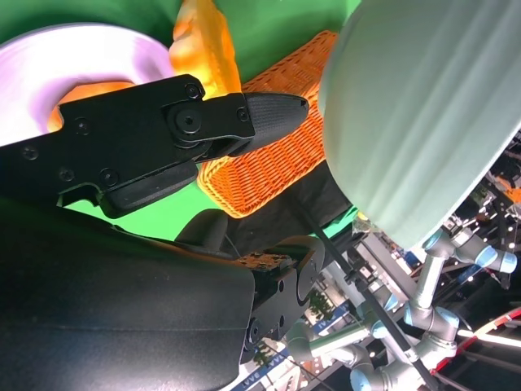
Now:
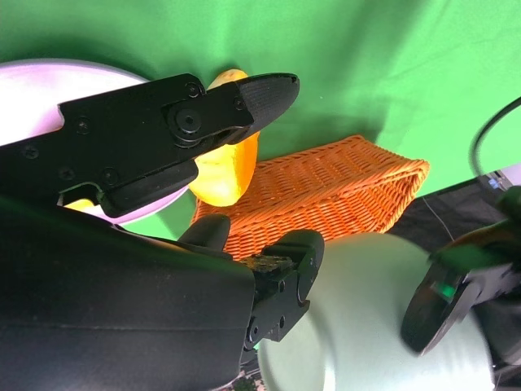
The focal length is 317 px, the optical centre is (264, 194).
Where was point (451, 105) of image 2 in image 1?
out of view
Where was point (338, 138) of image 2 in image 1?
[308, 39]
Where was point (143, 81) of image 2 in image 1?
[117, 28]
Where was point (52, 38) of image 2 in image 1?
[22, 9]
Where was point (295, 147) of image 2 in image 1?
[271, 60]
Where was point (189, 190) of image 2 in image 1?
hidden
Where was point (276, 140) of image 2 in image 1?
[251, 57]
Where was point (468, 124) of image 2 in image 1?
out of view
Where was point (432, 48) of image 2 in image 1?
out of view
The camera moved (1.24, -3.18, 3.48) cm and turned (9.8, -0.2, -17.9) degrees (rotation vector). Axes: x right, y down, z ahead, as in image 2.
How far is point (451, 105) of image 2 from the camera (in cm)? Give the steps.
In image 1: out of view, so can't triangulate
Depth by eye ≈ 41.7 cm
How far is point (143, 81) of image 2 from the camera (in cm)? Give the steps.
In image 1: (117, 28)
Lens distortion: small
Without the rotation = (117, 28) rotated by (-9.8, 0.2, 17.9) degrees = (175, 59)
Parallax in x = 175 - 143 = 32 px
Pixels from centre = 175 - 264 = -89 px
Depth = (focal length * move right - pixels from centre * move ahead) / parallax = (317 * 1.24 - (-89) * 3.48) / 32 = (393.08 - (-309.72)) / 32 = 702.8 / 32 = 22.0 cm
